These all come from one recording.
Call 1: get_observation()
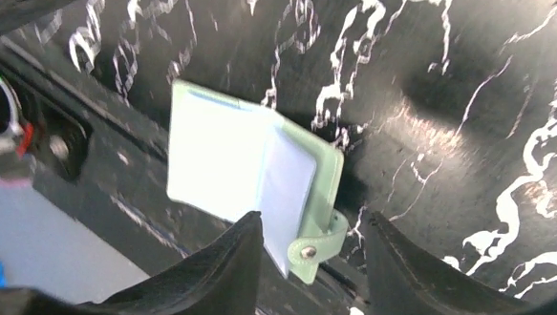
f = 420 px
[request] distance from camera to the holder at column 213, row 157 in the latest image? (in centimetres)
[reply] approximately 33 cm
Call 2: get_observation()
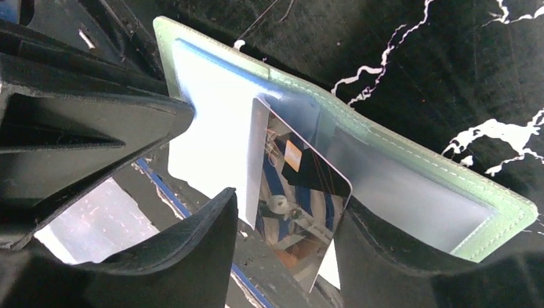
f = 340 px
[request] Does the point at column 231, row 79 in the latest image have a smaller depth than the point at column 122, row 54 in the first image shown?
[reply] yes
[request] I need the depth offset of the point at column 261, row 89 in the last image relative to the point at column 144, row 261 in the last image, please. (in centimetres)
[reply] approximately 6 cm
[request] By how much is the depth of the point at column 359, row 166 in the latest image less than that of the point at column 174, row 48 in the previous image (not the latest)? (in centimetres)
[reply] 20 cm
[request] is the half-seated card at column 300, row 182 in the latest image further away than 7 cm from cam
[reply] yes
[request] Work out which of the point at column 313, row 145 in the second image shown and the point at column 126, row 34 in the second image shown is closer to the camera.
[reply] the point at column 313, row 145 in the second image shown
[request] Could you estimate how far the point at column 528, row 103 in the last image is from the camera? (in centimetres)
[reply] approximately 9 cm
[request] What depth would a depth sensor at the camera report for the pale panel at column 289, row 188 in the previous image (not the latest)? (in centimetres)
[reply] approximately 29 cm
